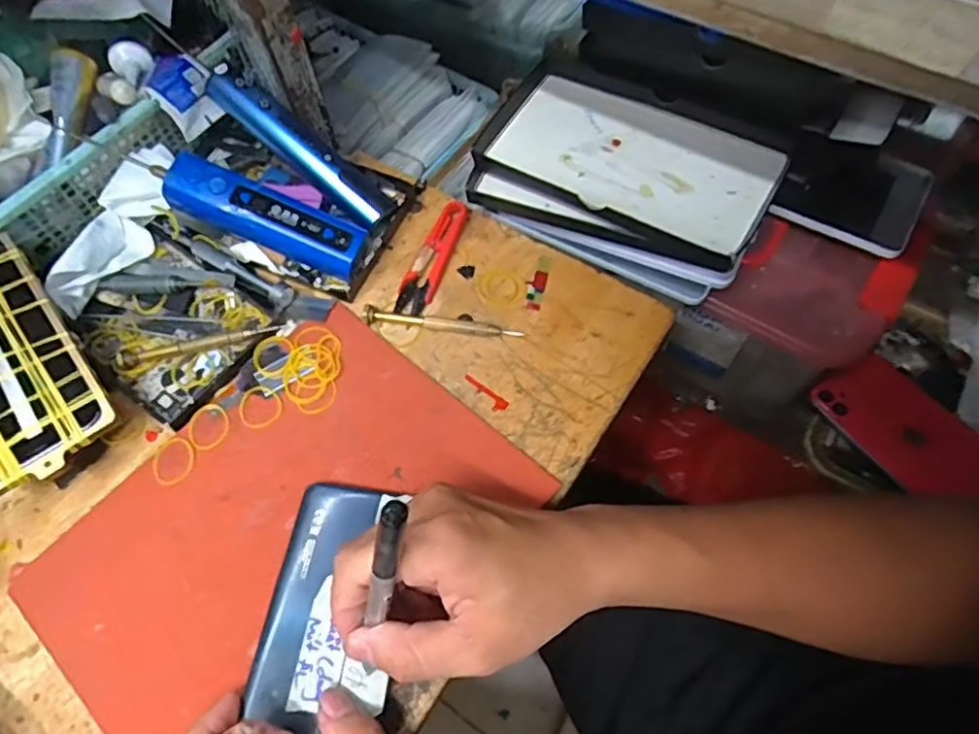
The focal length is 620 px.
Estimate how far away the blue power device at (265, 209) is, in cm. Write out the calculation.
Edge pixels: (166, 172), (364, 258)
Real span across the view ≈ 14.6 cm
Span in pixels = √((364 − 166)² + (258 − 172)²) = 216 px
Distance from the camera = focal length × real span / span in pixels = 620 × 14.6 / 216 = 41.9 cm
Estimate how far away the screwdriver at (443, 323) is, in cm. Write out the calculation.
Edge pixels: (362, 316), (523, 332)
Real span across the view ≈ 11.0 cm
Span in pixels = √((523 − 362)² + (332 − 316)²) = 162 px
Distance from the camera = focal length × real span / span in pixels = 620 × 11.0 / 162 = 42.1 cm
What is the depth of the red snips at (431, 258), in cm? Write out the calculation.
Edge pixels: (461, 202), (401, 314)
Real span across the view ≈ 9.1 cm
Span in pixels = √((461 − 401)² + (314 − 202)²) = 127 px
Distance from the camera = focal length × real span / span in pixels = 620 × 9.1 / 127 = 44.4 cm
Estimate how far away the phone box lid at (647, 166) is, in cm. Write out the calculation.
Edge pixels: (488, 122), (772, 200)
Real span across the view ≈ 20.9 cm
Span in pixels = √((772 − 488)² + (200 − 122)²) = 295 px
Distance from the camera = focal length × real span / span in pixels = 620 × 20.9 / 295 = 43.9 cm
